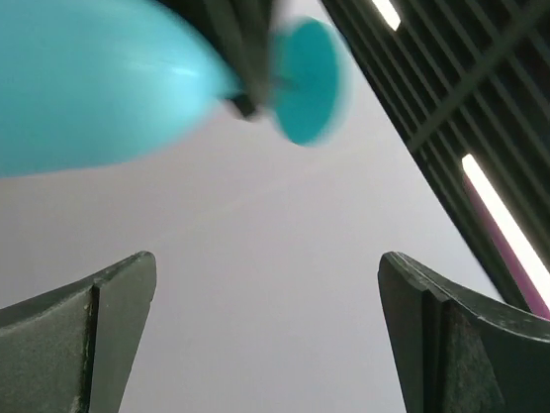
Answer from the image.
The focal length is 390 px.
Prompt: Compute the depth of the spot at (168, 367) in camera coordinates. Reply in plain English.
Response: From where the picture was taken, the spot at (168, 367) is about 67.7 centimeters away.

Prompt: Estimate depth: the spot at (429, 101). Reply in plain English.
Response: Looking through the camera, the spot at (429, 101) is about 253.7 centimeters away.

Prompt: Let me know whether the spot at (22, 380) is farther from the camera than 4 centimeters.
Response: yes

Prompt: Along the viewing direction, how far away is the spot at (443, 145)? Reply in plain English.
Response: The z-distance from the camera to the spot at (443, 145) is 258.1 centimeters.

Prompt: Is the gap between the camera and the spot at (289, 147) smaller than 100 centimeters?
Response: yes

